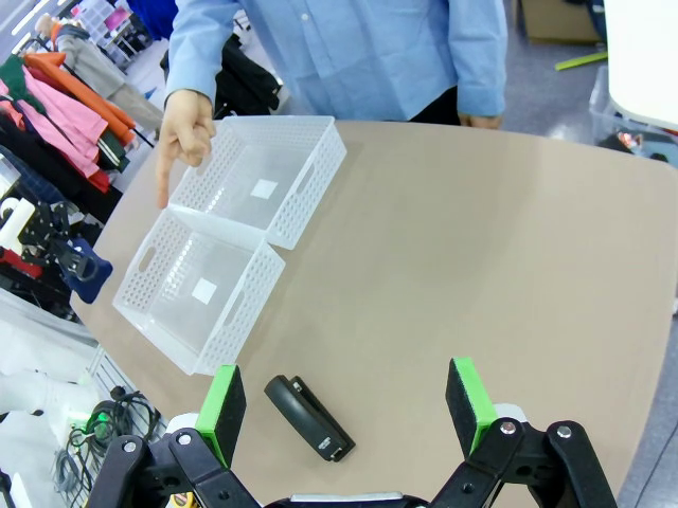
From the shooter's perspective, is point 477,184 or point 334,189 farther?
point 334,189

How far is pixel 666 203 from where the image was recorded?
1.132 ft

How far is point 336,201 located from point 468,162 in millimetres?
205

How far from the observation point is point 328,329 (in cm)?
48.8

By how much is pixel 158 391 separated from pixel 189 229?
0.31 m

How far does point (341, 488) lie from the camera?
0.39 metres

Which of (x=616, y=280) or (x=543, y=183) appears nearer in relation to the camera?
(x=616, y=280)

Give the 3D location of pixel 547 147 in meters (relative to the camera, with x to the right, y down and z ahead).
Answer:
(0.282, -0.154, 0.455)

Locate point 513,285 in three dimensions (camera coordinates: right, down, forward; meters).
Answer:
(0.197, 0.027, 0.406)

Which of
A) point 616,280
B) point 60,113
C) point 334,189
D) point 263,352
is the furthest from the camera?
point 60,113

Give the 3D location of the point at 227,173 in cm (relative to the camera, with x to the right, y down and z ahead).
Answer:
(-22.7, -17.8, 74.1)

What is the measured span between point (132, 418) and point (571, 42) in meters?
2.54

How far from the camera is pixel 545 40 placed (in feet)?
5.59

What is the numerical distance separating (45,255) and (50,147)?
1410 mm

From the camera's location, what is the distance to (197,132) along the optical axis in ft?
1.51

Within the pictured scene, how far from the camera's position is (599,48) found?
61.15 inches

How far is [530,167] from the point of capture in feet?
1.50

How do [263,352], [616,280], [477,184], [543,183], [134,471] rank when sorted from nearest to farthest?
[134,471] < [616,280] < [543,183] < [477,184] < [263,352]

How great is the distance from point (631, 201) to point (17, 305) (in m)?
2.56

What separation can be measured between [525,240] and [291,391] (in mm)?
326

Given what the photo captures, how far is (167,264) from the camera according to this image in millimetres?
686

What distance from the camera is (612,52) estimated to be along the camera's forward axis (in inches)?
18.68

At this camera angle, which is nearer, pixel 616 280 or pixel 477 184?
pixel 616 280
